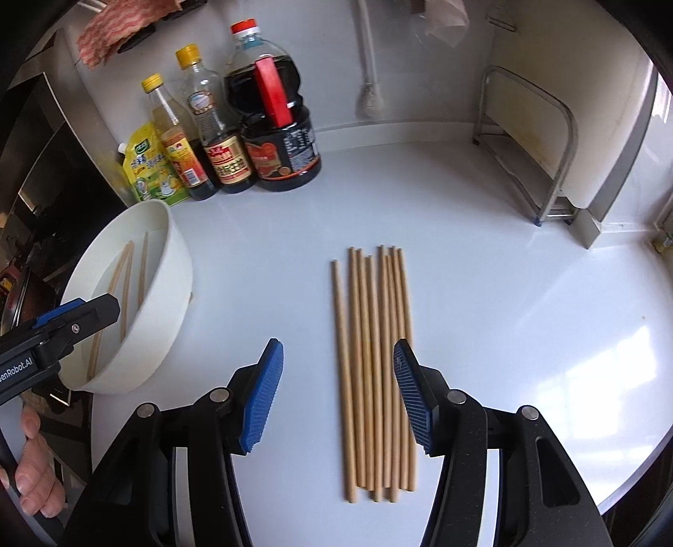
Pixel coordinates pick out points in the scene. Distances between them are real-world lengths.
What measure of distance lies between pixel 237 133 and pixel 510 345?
427 millimetres

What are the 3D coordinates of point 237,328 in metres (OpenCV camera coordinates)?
(-0.106, 0.044, 0.257)

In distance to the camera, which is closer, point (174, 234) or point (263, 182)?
point (174, 234)

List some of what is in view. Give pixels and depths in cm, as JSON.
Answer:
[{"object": "chopsticks", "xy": [374, 370], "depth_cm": 21.2}, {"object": "bare white worktop", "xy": [504, 294], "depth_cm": 23.0}]

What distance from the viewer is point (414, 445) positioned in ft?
0.576

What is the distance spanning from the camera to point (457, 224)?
0.284 metres

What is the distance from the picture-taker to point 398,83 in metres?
0.303

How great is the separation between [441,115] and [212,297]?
0.452 meters

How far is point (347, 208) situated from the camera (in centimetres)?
32.1

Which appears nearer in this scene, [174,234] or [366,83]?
[174,234]

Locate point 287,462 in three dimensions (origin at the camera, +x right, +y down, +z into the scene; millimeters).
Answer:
(-44, 151, 184)

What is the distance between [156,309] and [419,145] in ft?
1.467

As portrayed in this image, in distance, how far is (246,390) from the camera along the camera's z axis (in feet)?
0.266

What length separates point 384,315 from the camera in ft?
0.777

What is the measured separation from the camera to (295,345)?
0.239 metres

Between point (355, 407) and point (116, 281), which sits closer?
point (355, 407)

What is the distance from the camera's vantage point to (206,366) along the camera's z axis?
239 millimetres

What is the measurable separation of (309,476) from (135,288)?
32.5 centimetres
